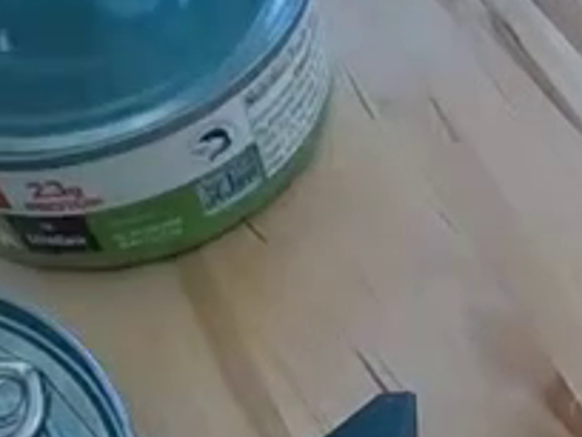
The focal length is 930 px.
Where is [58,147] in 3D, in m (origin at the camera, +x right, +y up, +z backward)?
(-0.035, 0.011, -0.155)

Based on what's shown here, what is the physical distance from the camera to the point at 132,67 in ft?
0.53

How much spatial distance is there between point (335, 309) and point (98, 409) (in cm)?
5.1

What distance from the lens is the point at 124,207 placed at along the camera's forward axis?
163 mm

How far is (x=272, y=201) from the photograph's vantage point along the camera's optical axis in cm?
18.2

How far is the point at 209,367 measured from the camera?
16.3 centimetres

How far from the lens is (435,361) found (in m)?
0.16

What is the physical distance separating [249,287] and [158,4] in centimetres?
5.2

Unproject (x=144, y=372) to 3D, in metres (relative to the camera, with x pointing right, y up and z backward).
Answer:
(-0.024, -0.026, -0.165)

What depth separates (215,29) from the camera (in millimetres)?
164

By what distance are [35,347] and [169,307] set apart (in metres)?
0.04

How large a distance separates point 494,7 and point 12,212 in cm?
10.8

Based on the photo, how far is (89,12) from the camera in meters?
0.17

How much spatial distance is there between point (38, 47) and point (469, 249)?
0.269 feet

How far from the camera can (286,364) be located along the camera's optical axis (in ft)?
0.53

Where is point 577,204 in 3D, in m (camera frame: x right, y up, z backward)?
(0.054, 0.003, -0.169)

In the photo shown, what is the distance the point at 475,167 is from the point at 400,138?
17 millimetres

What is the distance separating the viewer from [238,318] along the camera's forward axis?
0.551 ft
